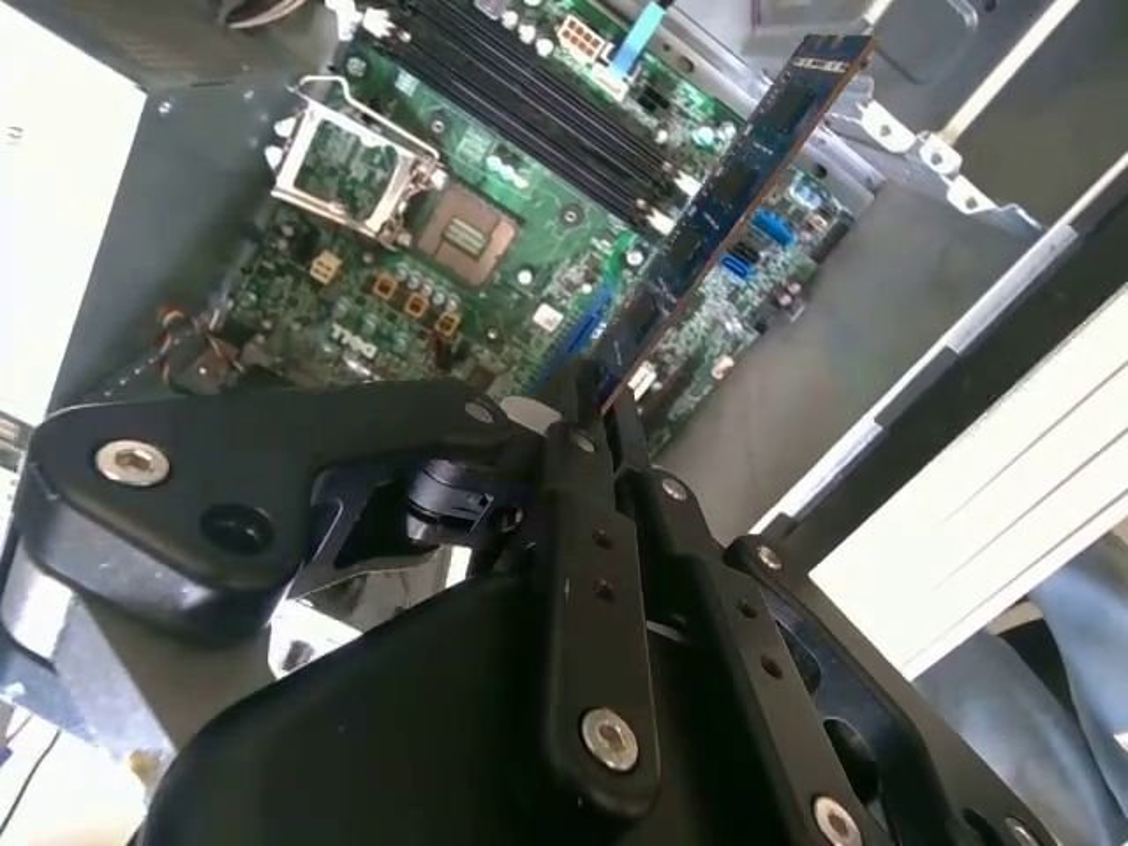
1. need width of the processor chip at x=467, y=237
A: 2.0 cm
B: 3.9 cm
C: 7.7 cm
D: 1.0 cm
B
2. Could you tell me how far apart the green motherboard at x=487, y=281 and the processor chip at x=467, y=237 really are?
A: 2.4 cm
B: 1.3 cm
A
